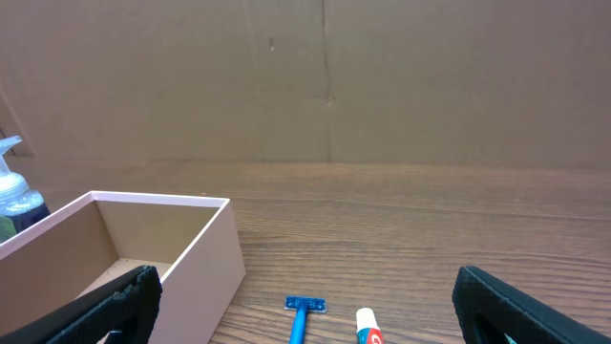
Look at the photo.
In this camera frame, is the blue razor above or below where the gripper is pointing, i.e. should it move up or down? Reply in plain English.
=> Down in the wrist-cam view.
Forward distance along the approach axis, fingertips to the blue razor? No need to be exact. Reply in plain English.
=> Close to 6 inches.
